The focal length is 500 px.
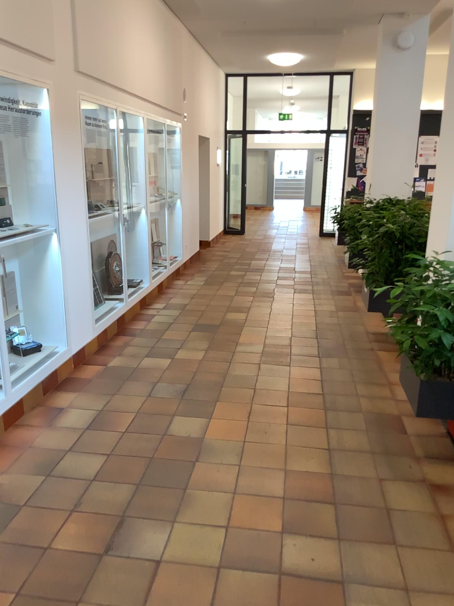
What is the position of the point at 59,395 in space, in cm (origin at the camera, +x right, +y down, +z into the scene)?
(-119, 71, 358)

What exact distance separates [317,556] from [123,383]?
2.09 m

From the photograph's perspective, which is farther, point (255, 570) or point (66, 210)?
point (66, 210)

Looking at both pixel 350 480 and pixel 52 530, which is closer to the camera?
pixel 52 530

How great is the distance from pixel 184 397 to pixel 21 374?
3.80 ft

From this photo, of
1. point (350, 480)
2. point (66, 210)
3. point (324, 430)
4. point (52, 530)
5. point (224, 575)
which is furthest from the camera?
point (66, 210)

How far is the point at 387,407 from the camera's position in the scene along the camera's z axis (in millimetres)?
3467

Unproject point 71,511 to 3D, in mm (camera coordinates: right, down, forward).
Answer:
(-747, 1035, 2414)

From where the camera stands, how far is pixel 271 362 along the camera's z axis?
13.9ft

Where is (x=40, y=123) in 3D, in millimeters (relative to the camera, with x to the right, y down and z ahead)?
(-1336, -1244, 3602)

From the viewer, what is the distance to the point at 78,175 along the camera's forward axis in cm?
391

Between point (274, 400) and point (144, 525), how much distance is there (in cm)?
148

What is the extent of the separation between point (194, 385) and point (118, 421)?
0.72 m

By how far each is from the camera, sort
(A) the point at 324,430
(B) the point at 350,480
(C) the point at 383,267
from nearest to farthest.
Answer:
(B) the point at 350,480 → (A) the point at 324,430 → (C) the point at 383,267

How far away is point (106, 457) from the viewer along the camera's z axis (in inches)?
113

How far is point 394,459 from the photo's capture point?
286 centimetres

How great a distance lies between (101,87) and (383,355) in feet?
11.1

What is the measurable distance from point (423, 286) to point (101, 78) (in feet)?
10.7

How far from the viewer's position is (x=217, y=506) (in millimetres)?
2467

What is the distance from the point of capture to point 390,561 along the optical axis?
213 cm

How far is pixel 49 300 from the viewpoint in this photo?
3.94 metres

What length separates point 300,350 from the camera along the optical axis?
449cm
